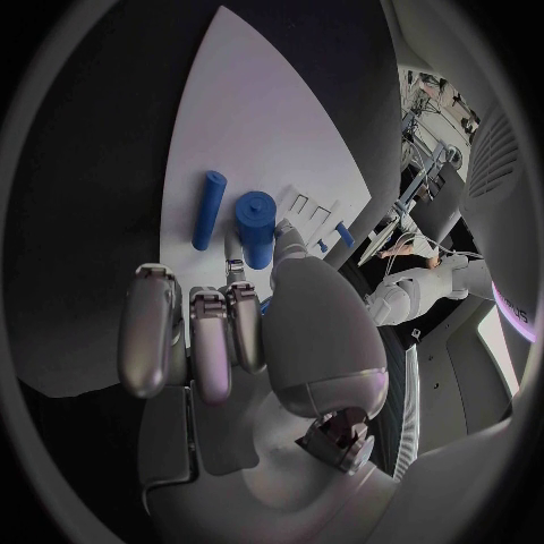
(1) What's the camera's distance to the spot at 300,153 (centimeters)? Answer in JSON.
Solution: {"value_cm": 12.2}
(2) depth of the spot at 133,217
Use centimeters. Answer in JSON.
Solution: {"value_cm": 8.0}
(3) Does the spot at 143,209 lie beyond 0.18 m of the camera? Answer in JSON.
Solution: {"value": false}
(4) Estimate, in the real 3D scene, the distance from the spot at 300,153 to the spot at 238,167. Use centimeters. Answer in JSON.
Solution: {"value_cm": 6.1}
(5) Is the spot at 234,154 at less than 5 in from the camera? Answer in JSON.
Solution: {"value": true}
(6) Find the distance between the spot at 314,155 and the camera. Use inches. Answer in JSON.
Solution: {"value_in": 5.2}
